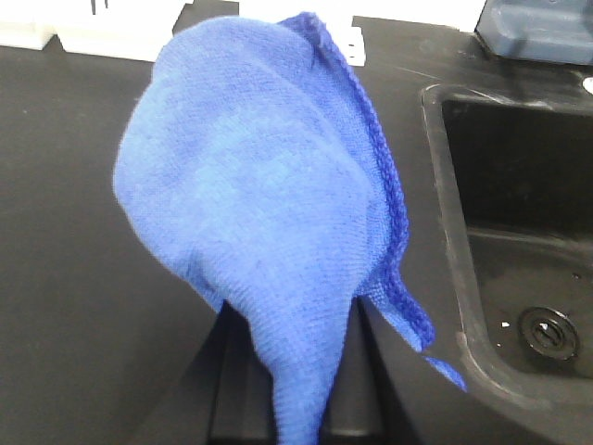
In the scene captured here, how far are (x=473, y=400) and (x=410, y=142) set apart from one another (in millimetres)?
515

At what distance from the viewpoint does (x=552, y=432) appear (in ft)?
1.183

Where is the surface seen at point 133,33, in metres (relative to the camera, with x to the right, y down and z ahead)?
(-0.209, -0.221, 0.592)

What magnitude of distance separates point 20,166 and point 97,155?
0.249 feet

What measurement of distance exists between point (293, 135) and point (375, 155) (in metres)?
0.030

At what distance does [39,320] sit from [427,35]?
26.51 inches

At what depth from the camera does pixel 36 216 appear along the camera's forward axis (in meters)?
0.447

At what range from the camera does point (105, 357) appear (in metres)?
0.361

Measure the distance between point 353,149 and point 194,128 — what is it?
0.146ft

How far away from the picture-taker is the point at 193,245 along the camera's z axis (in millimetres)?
103

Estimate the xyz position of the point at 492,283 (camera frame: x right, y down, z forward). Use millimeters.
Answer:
(321, 126, 766)

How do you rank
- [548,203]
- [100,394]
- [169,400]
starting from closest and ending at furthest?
[169,400] < [100,394] < [548,203]

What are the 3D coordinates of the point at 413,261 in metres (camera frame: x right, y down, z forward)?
(0.112, 0.053, 0.446)

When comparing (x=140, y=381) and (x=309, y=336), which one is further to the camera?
(x=140, y=381)

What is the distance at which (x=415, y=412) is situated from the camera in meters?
0.073

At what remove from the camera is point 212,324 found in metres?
0.387

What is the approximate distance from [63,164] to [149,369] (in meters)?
0.259

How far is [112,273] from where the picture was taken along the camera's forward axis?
411mm

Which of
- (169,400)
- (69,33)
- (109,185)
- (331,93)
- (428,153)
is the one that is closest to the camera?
(169,400)

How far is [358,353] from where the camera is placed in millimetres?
98

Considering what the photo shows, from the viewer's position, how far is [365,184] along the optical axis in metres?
0.122
